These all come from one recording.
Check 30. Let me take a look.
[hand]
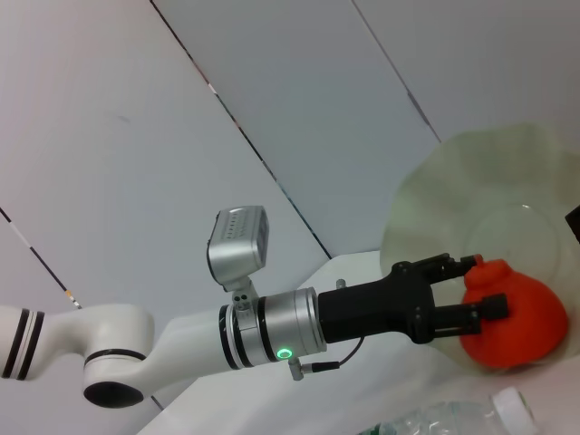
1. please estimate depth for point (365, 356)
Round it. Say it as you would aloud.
Sixty-two centimetres.
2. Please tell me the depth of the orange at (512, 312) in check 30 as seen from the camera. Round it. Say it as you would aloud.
Forty-four centimetres.
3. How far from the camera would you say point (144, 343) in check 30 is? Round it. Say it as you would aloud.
Fifty centimetres.
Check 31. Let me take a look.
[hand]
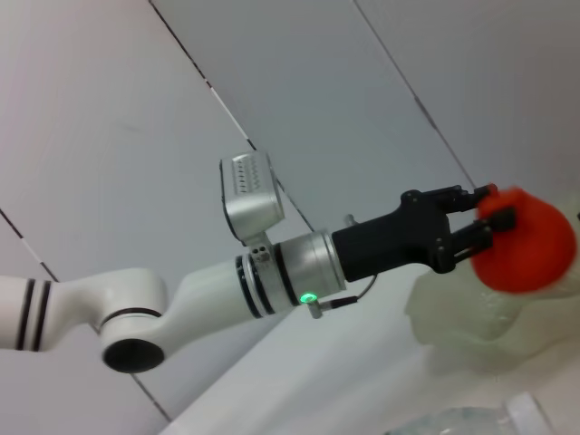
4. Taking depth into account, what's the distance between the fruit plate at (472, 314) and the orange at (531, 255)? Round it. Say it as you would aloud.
Fifteen centimetres.
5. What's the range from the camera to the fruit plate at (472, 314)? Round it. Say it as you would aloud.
Fifty-five centimetres.
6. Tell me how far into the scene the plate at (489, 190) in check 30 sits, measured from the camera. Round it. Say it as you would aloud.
Fifty-three centimetres.
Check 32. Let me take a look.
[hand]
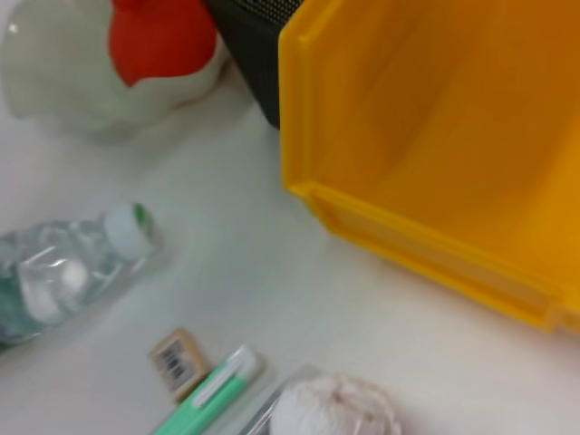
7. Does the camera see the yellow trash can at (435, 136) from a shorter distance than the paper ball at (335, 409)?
No.
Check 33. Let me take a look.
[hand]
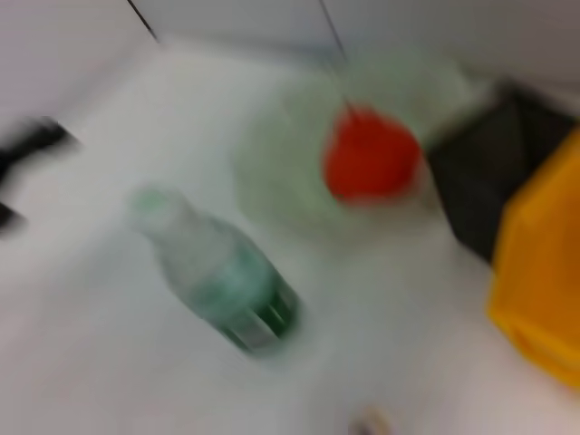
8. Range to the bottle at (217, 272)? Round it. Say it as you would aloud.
Thirty-three centimetres.
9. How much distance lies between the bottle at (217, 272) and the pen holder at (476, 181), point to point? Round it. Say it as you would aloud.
Sixteen centimetres.
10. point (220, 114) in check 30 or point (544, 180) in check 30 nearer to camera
Point (544, 180) in check 30.
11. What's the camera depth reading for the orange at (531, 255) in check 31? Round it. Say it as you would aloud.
Forty-one centimetres.
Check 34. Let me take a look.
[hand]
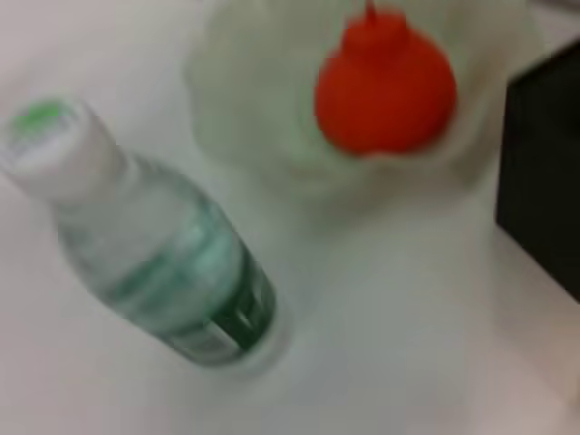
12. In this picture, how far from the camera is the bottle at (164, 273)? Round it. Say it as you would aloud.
Twenty centimetres.
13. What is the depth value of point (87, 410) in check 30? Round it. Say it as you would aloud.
Eighty-seven centimetres.
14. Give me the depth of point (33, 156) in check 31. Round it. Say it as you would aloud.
Eighty-four centimetres.
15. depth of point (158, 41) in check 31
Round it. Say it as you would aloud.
Ninety-three centimetres.
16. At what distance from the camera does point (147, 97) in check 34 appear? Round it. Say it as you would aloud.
Forty-five centimetres.
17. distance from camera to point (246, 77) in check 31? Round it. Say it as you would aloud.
Eighty-eight centimetres.
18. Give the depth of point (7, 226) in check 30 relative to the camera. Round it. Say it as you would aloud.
Eighty-two centimetres.
